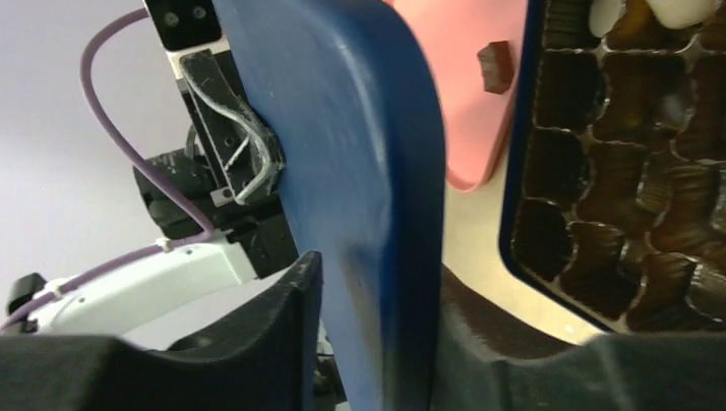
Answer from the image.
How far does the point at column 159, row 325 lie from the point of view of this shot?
76.7 cm
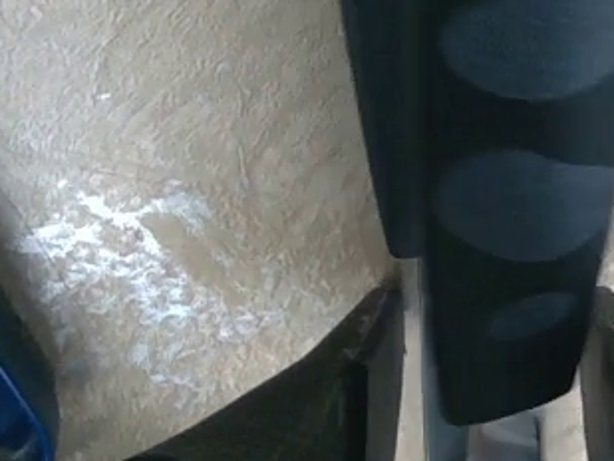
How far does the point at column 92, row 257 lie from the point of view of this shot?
14.0 cm
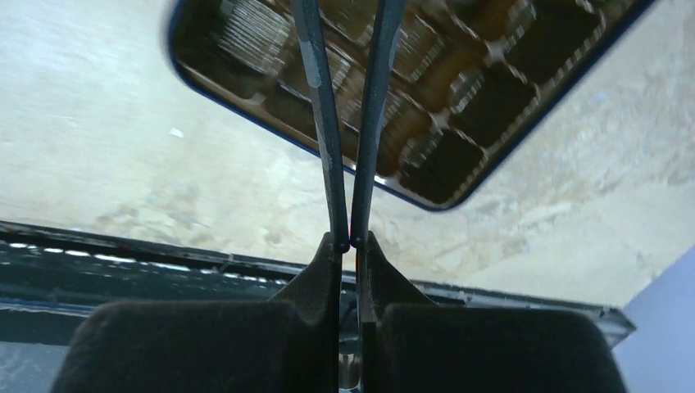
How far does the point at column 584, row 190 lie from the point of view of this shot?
31.6 cm
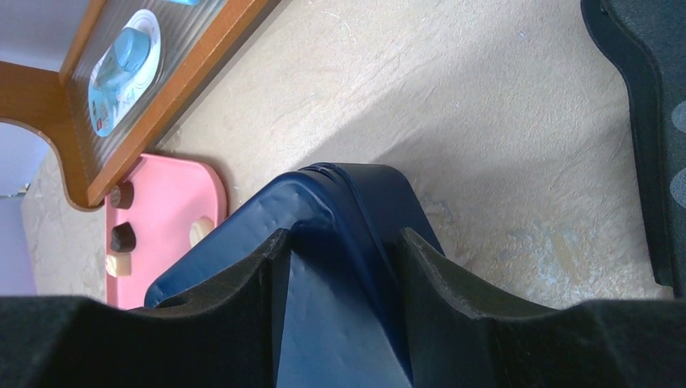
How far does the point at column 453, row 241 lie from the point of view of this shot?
17.7 cm
